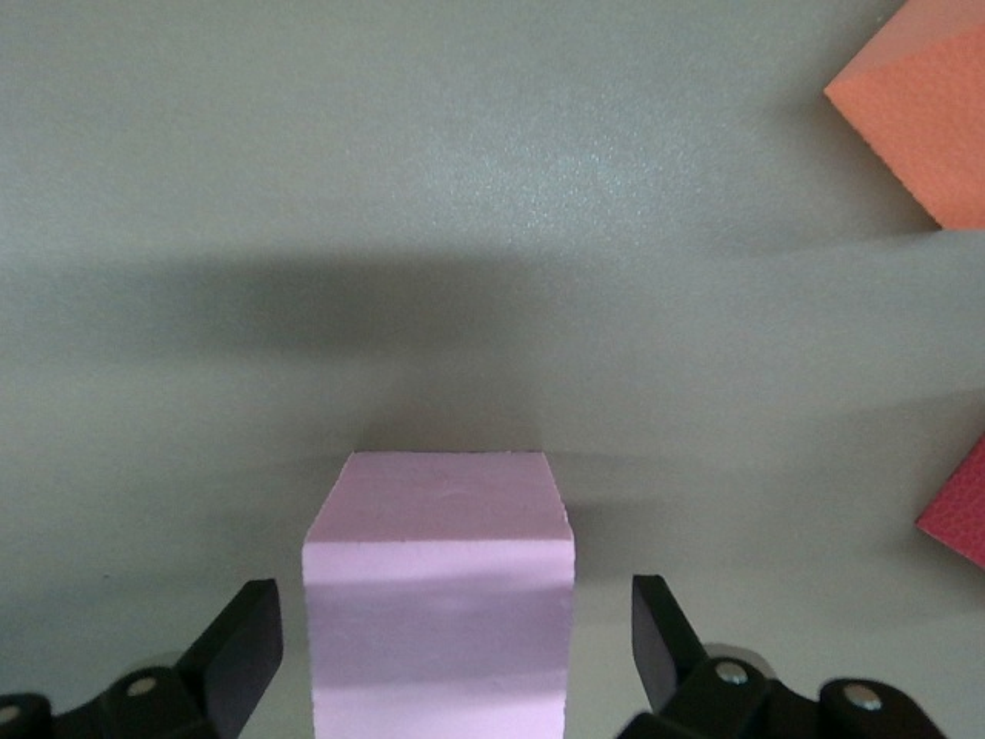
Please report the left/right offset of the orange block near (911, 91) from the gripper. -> 10.9 centimeters right.
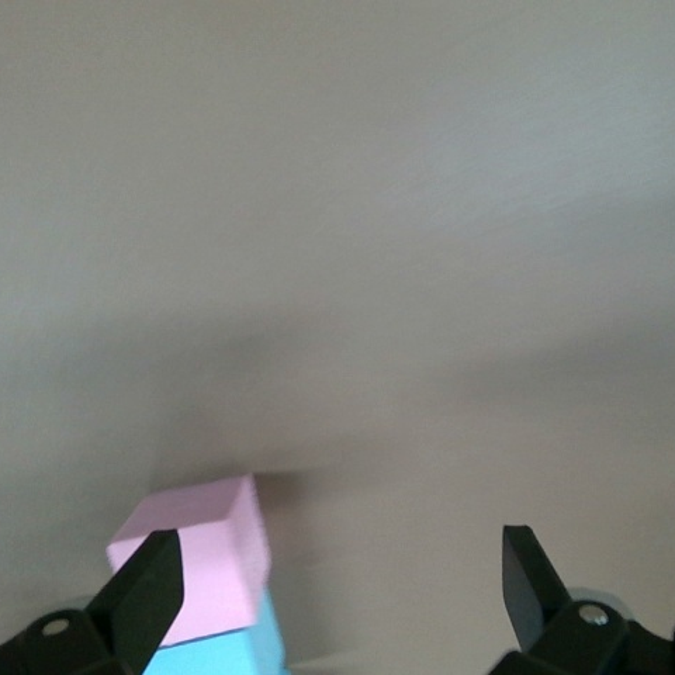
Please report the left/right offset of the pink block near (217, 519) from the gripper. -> 6.8 centimeters left.
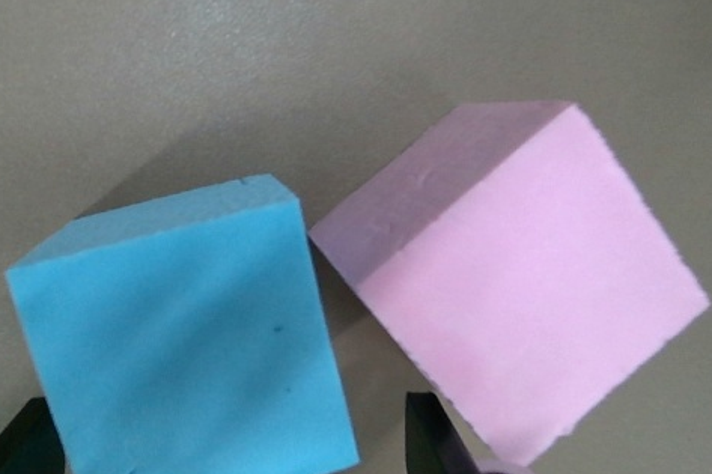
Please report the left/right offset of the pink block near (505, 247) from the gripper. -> 5.7 centimeters right.
